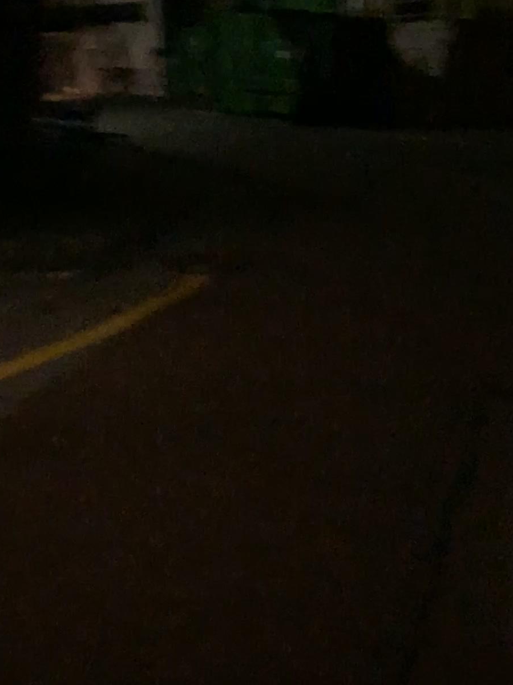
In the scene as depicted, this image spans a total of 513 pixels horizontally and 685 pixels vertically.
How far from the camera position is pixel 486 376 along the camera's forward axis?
438 cm

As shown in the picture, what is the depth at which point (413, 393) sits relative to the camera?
417 centimetres

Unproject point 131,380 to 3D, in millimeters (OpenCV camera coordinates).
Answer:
(-591, 180, 4332)

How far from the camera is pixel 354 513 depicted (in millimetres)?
3118

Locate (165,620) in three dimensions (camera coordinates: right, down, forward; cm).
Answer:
(-25, 76, 253)

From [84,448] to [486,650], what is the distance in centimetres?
178

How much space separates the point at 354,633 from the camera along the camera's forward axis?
8.16 feet

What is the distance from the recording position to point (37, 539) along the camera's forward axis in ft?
9.60

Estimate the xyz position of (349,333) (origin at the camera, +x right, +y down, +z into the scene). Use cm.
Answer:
(51, -5, 499)

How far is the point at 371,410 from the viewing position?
398cm

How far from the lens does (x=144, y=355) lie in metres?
4.68

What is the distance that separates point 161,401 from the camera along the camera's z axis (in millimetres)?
4078

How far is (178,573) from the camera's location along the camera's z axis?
108 inches
